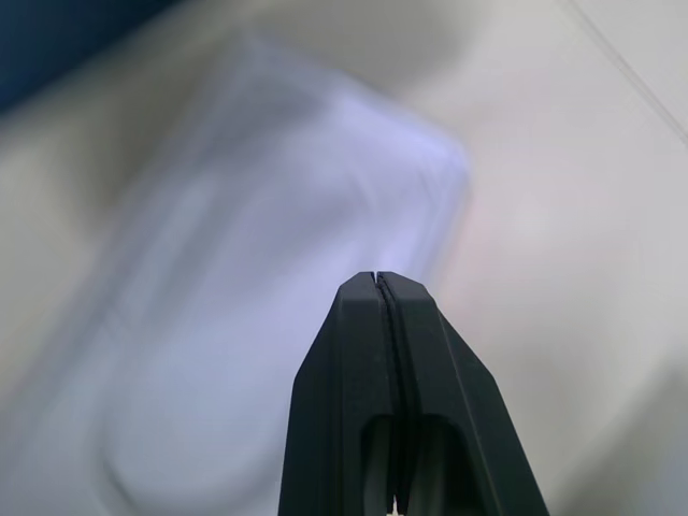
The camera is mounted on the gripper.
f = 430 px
measured depth of the spot at column 582, row 449	15.5 cm
measured depth of the spot at column 439, row 114	16.9 cm
measured depth of the spot at column 411, row 110	16.7 cm
measured depth of the spot at column 369, row 276	9.1 cm
